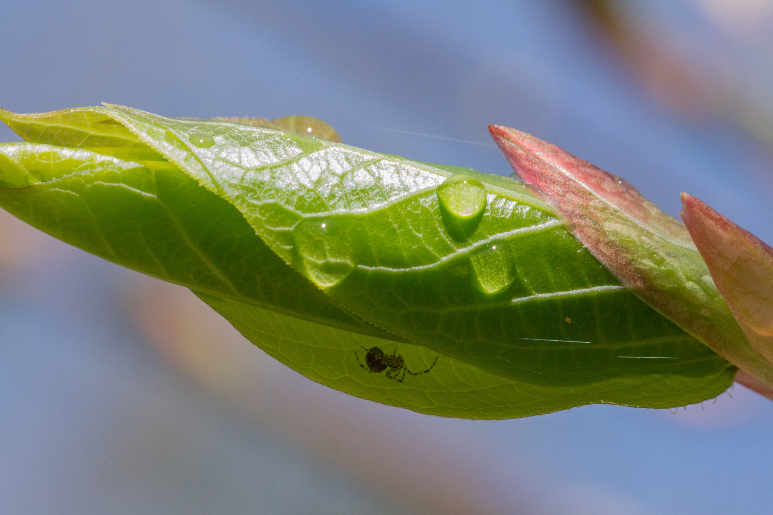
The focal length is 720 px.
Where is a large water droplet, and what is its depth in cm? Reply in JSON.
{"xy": [323, 250], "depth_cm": 3.3}
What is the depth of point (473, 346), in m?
0.034
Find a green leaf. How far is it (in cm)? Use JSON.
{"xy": [445, 377], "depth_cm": 3.9}
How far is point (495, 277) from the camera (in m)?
0.033
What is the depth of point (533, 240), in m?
0.034
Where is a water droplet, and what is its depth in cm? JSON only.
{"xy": [304, 127], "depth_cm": 4.2}
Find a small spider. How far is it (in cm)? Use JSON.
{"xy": [387, 363], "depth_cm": 3.9}
